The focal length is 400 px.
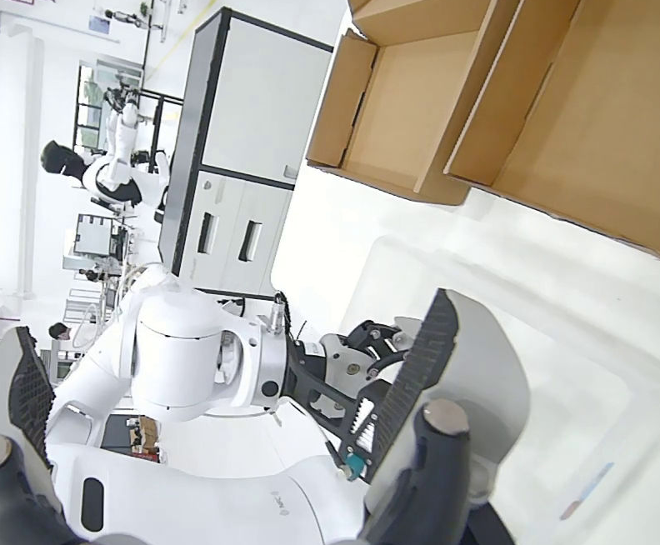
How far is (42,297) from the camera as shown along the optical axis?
4.93 metres

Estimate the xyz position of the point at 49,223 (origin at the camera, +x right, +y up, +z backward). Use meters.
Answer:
(-3.759, 0.681, -4.764)

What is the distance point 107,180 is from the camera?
1652 mm

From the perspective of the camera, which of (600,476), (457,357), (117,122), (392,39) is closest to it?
(457,357)

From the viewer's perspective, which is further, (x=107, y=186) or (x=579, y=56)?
(x=107, y=186)

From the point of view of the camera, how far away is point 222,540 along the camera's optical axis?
0.39m

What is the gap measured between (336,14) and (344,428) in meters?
2.51

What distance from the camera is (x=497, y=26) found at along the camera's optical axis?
1.489 ft

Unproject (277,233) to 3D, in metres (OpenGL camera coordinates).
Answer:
(-0.162, 0.107, -1.146)

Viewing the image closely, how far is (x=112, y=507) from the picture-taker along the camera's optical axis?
358mm

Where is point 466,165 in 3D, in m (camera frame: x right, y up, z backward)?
(0.139, 0.111, -0.467)

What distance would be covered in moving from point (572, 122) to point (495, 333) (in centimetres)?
41.9

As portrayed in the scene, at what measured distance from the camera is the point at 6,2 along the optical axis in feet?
13.57

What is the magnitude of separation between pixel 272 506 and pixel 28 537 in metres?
0.47

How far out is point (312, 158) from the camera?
2.444 ft

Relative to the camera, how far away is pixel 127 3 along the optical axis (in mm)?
4659

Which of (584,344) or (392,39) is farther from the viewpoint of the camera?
(392,39)

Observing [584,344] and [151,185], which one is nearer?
[584,344]

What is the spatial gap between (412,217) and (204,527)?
1.560 feet

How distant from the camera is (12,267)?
481.2cm

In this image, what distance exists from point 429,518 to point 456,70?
0.60 metres

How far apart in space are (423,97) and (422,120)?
33mm

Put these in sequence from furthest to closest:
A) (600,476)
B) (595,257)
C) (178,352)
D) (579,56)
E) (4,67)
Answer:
(4,67)
(579,56)
(595,257)
(600,476)
(178,352)
